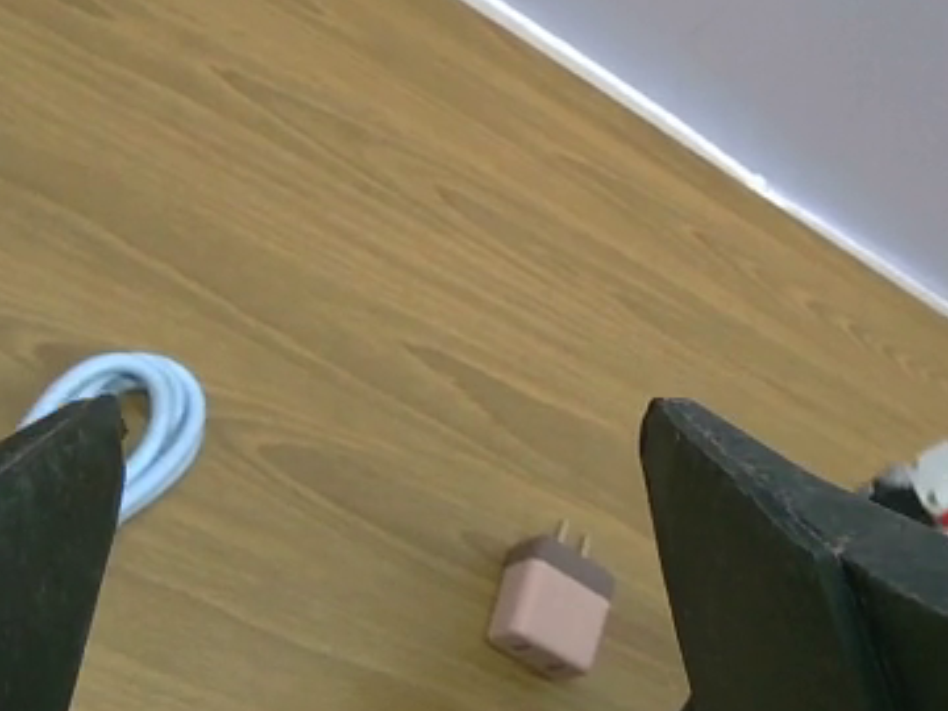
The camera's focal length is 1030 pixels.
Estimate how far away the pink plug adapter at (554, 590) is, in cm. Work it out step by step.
Real span: about 5.2 cm
Opposite edges: (535, 670), (567, 542)
Apparent span = sqrt((567 - 535)^2 + (670 - 542)^2) = 132 px
Depth = focal length * real span / apparent span = 1030 * 5.2 / 132 = 40.6 cm
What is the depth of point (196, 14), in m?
0.49
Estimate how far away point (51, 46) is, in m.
0.44
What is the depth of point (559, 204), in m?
0.56
